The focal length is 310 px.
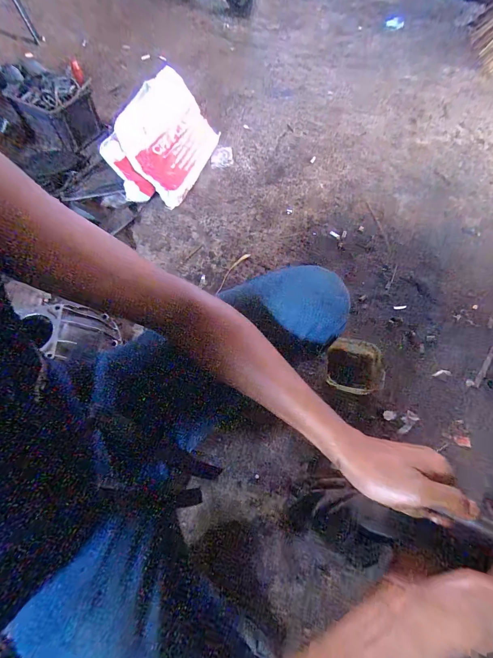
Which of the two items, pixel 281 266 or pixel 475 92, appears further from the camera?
pixel 475 92

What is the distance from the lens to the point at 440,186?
1.159 m

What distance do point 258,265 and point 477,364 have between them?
2.288 feet

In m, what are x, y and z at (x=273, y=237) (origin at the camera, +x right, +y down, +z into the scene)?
(0.098, -0.327, 1.099)

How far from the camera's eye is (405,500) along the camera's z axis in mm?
261

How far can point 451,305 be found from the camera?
3.046ft

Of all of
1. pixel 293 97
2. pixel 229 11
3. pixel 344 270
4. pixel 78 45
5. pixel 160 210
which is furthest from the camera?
pixel 229 11

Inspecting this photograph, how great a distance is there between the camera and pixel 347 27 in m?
1.763

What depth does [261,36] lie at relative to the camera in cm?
186.2

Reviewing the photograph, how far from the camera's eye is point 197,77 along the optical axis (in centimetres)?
164.8

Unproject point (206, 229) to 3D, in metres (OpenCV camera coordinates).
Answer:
(-0.148, -0.365, 1.127)

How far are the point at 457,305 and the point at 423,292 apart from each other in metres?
0.101

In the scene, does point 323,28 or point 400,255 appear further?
point 323,28

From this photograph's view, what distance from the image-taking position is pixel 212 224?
3.704 feet

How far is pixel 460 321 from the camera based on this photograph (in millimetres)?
899

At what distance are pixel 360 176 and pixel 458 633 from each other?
1337mm

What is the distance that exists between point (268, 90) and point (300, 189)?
80.3cm

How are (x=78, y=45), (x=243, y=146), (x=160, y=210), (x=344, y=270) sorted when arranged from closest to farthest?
1. (x=344, y=270)
2. (x=160, y=210)
3. (x=243, y=146)
4. (x=78, y=45)

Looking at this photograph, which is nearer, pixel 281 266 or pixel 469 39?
pixel 281 266

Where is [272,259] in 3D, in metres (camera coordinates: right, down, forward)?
(0.089, -0.241, 1.057)

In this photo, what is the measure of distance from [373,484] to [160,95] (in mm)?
1434

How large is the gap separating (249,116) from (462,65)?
118.3 centimetres

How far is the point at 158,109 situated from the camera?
3.791 feet
